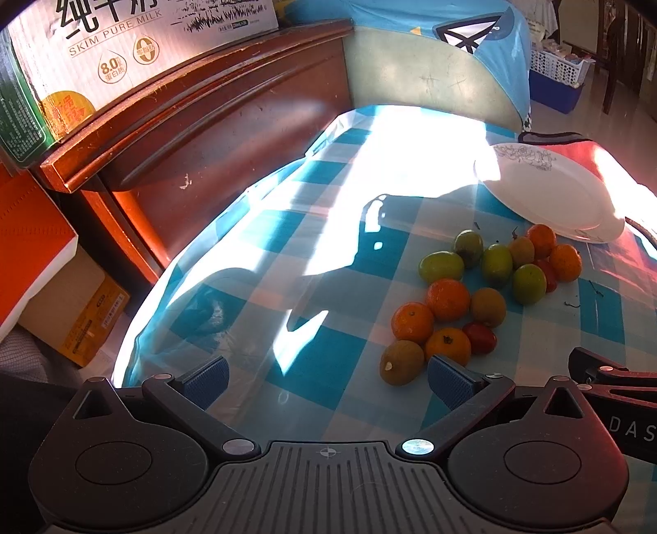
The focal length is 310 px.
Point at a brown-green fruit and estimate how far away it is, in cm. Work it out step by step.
Pixel: (402, 360)
Endpoints: (402, 340), (402, 385)
Apparent size = 385 - 340 = 45 px
True size ~ 2.9 cm
Depth = focal length * true size / apparent size = 310 * 2.9 / 45 = 20.0 cm
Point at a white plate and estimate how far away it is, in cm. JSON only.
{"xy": [544, 186], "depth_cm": 29.3}
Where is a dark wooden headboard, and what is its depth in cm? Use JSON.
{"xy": [158, 165], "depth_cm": 21.9}
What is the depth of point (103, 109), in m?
0.181
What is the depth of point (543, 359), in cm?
18.1
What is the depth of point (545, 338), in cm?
19.0
